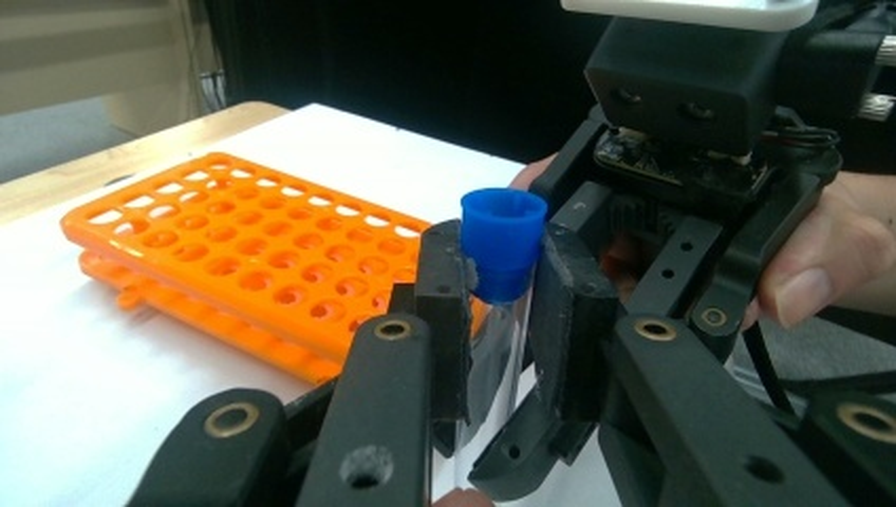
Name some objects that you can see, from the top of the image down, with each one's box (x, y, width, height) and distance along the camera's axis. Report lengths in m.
- white paper sheet: [0, 106, 615, 399], 0.233 m
- orange test tube rack: [61, 152, 368, 232], 0.252 m

